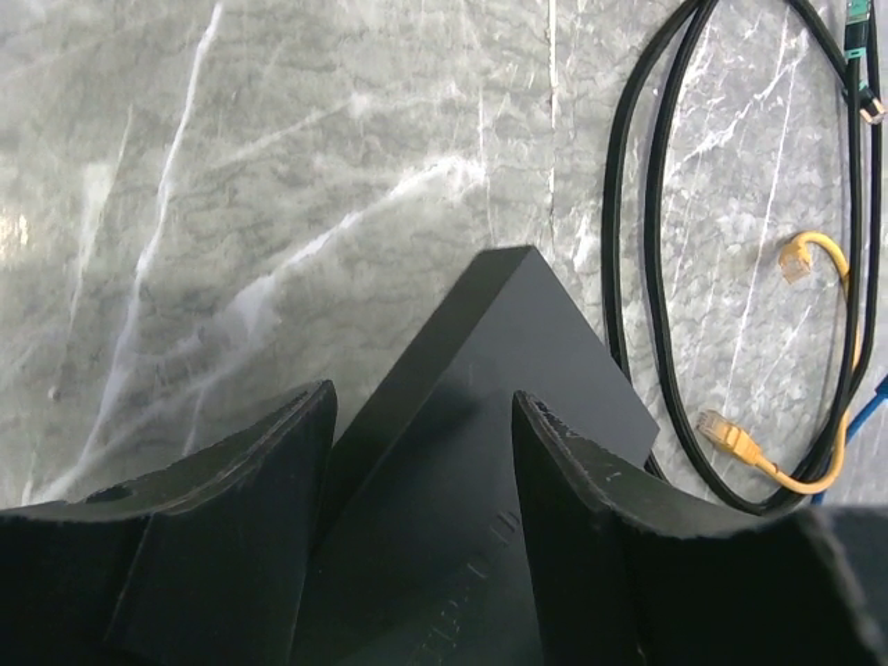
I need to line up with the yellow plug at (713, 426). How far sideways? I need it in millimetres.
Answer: Right by 144 mm.
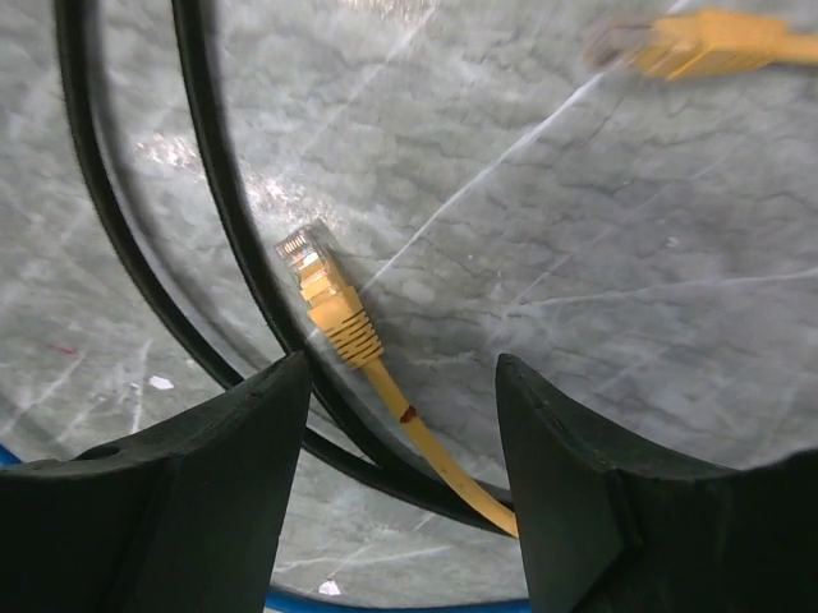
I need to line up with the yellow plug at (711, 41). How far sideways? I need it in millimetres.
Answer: Right by 66 mm.
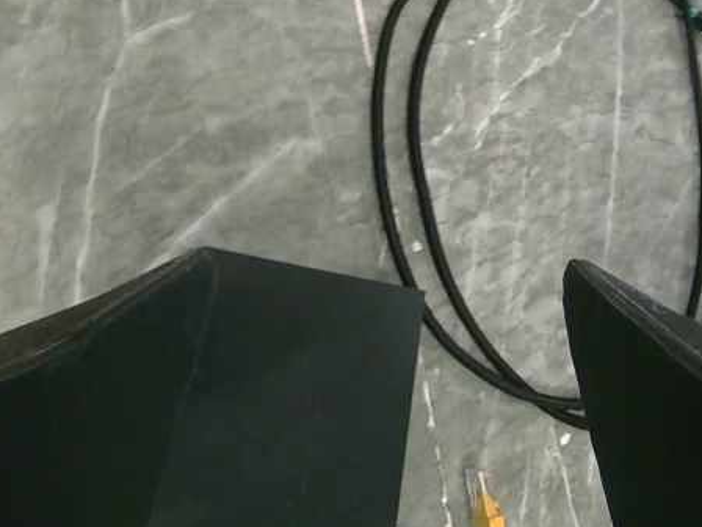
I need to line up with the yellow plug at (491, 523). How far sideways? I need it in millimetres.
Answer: Right by 45 mm.
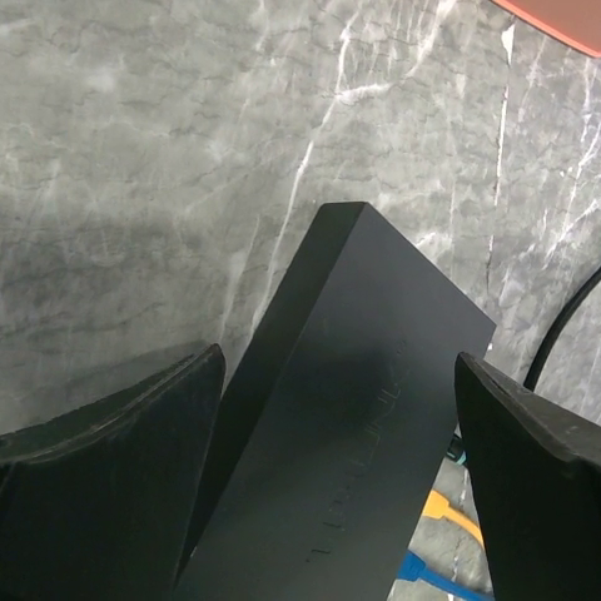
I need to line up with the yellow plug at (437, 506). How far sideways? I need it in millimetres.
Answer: Right by 44 mm.
